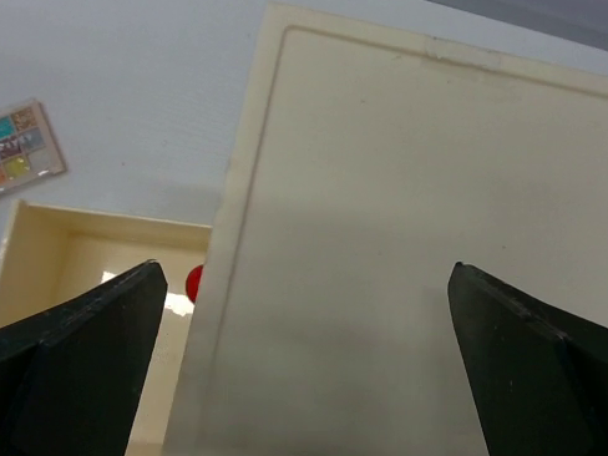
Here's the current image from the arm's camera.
[INFO] camera range to the spot at (583,211) (cm): 19.6
[INFO] estimated depth of the drawer box at (431,218) (cm): 18.8
[INFO] farther object (the spot at (272,414) | the spot at (122,39)): spot at (122,39)
[INFO] the drawer box at (431,218) to the spot at (322,305) straight line (cm): 5.4
[INFO] camera-to-spot at (418,207) distance (cm): 18.9
